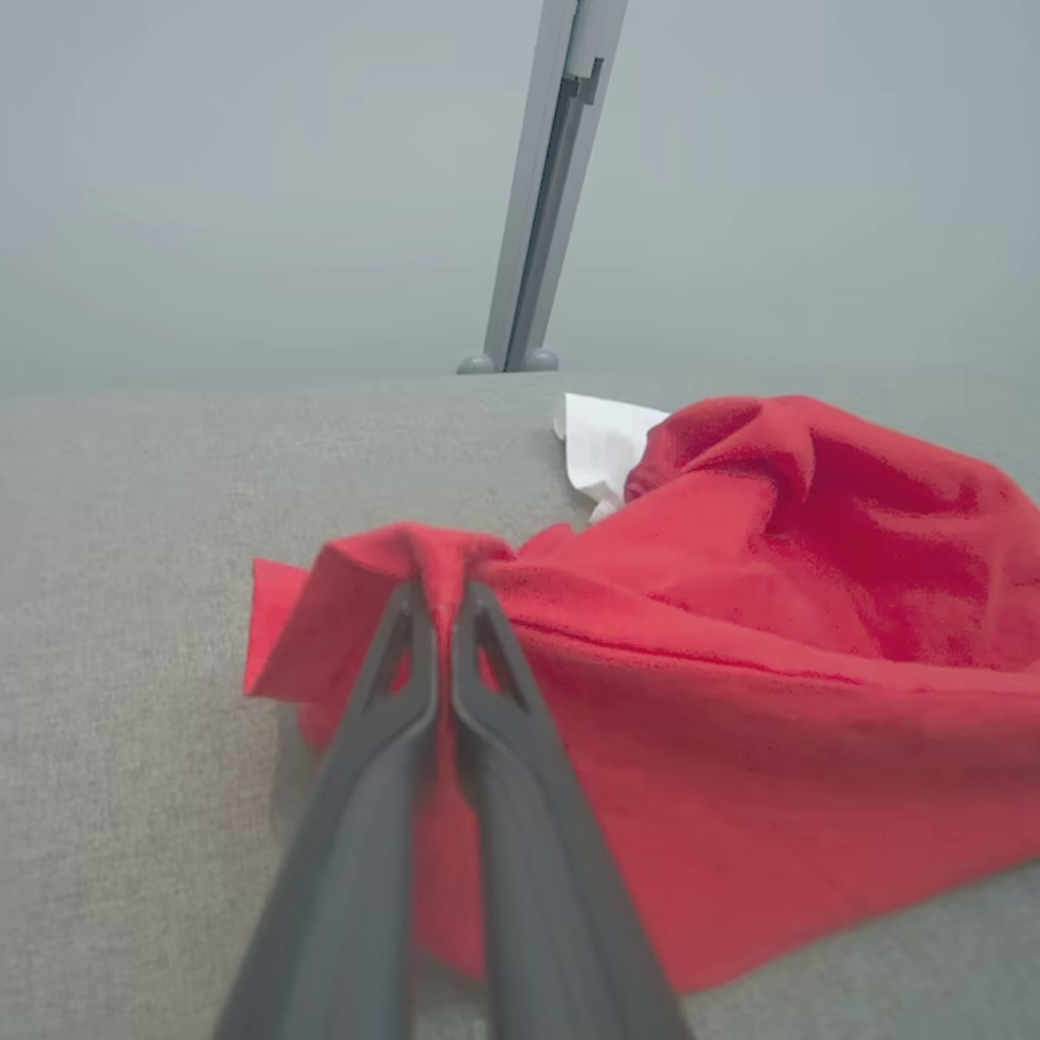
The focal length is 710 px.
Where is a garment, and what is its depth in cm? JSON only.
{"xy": [818, 561], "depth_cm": 25.5}
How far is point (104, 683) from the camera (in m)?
0.210
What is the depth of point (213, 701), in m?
0.210
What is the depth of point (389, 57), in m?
0.526
